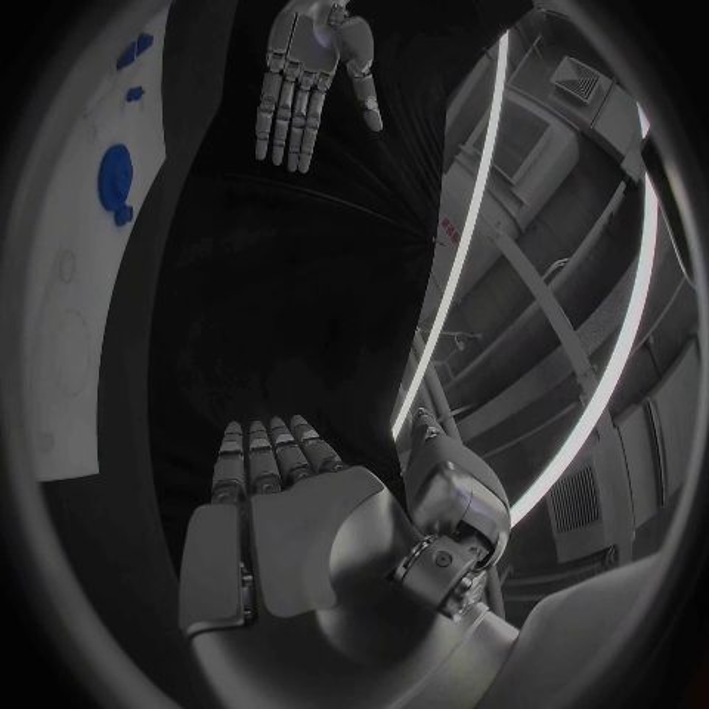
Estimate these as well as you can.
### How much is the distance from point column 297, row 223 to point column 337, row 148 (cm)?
The real-world distance between point column 297, row 223 and point column 337, row 148 is approximately 31.4 centimetres.

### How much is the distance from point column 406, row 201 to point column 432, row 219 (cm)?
The real-world distance between point column 406, row 201 and point column 432, row 219 is approximately 25.1 centimetres.

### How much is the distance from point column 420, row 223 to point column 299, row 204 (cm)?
The real-world distance between point column 420, row 223 and point column 299, row 204 is approximately 71.7 centimetres.

